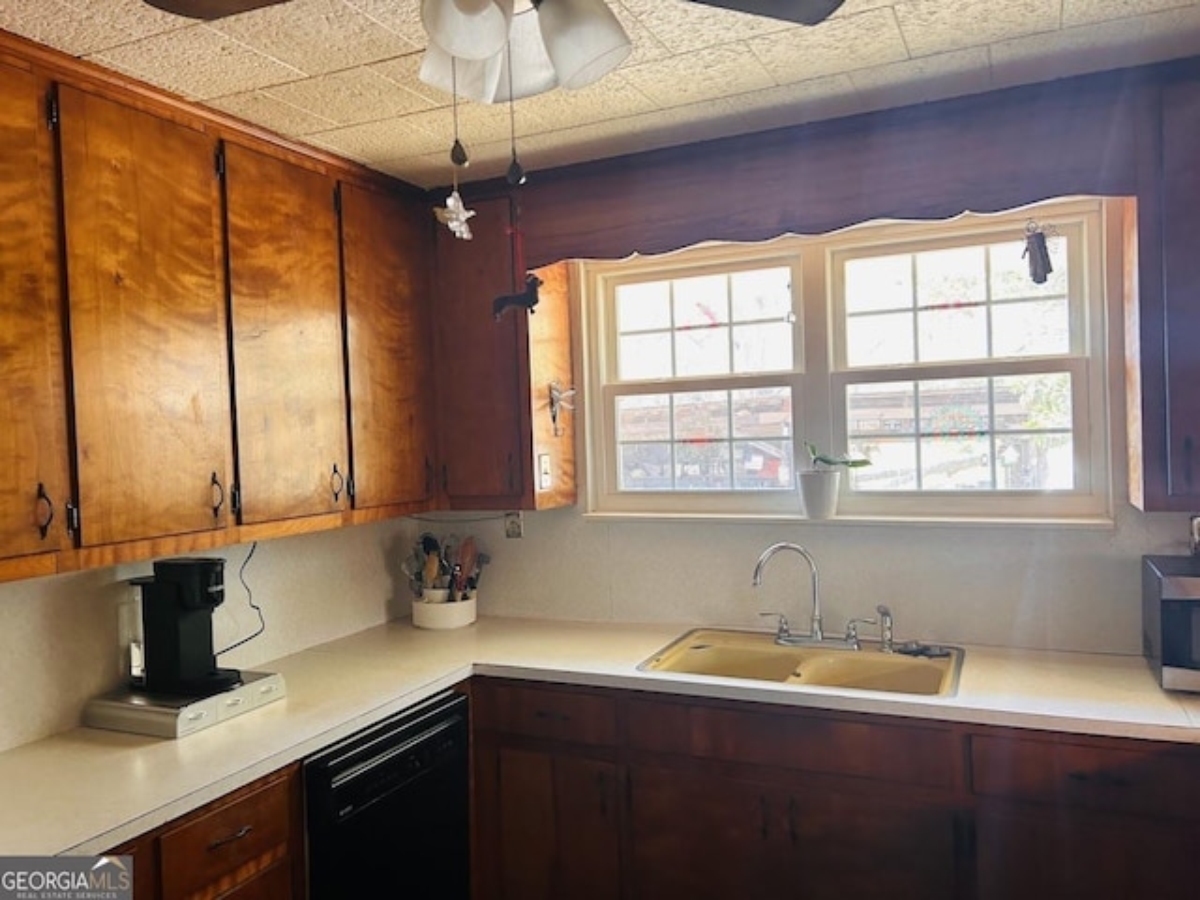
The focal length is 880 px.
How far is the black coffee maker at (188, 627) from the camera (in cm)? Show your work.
Edge pixels: (178, 557), (194, 697)
Physical size ~ 34.3 cm
Size in pixels = sqrt((194 - 178)**2 + (697 - 557)**2) = 141 px
Distance = focal length * physical size / size in pixels = 880 * 34.3 / 141 = 214.1 cm
